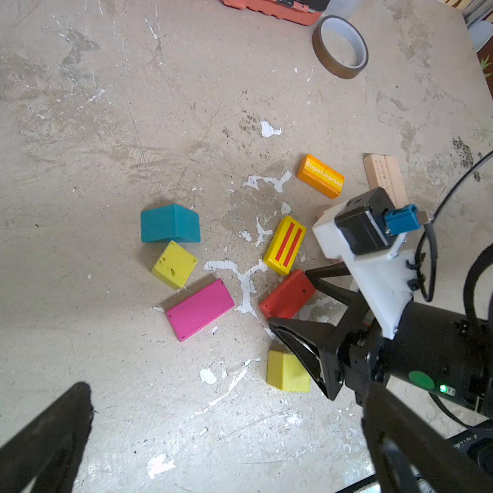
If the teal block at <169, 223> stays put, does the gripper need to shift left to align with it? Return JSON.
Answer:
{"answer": true}
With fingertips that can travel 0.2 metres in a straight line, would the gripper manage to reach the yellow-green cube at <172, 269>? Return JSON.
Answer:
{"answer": true}
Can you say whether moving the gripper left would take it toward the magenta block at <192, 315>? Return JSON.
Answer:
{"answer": true}
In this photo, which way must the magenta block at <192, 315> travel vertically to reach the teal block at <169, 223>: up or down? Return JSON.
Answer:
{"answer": "up"}
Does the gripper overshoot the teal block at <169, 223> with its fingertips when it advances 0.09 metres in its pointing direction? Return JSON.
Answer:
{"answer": false}
